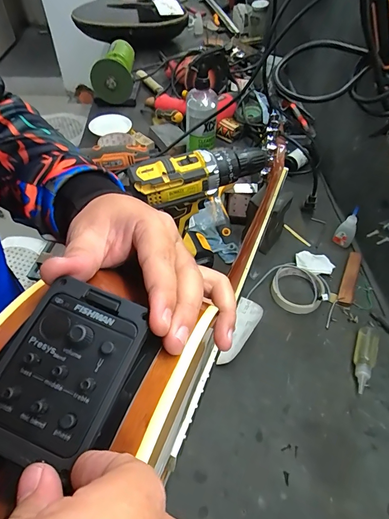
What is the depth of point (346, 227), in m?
0.587
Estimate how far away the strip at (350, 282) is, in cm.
56.1
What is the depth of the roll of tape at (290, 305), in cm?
54.1
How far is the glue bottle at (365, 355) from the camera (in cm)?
46.9
